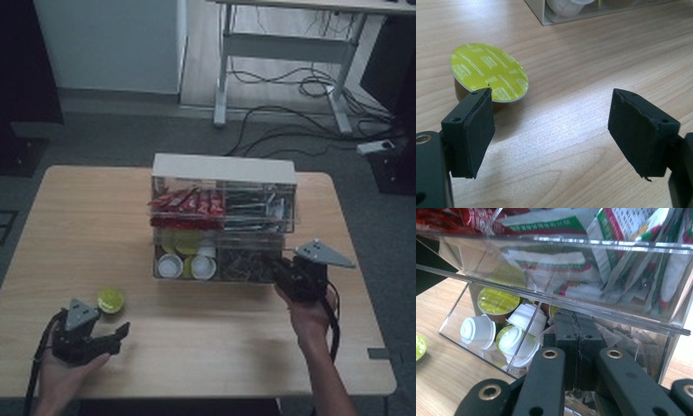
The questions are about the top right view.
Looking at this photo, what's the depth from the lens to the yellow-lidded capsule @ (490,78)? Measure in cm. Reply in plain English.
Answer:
The yellow-lidded capsule @ (490,78) sits 11.3 cm from the camera.
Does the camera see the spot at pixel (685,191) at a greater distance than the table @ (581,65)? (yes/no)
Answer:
no
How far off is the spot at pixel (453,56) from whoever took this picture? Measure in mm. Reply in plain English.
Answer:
Looking through the camera, the spot at pixel (453,56) is about 109 mm away.
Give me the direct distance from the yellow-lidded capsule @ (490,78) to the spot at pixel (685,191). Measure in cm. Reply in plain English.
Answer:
Going straight from the yellow-lidded capsule @ (490,78) to the spot at pixel (685,191) covers 10.6 cm.
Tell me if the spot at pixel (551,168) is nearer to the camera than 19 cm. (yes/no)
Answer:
yes
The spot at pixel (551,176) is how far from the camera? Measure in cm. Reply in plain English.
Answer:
The spot at pixel (551,176) lies at roughly 12.7 cm from the camera.
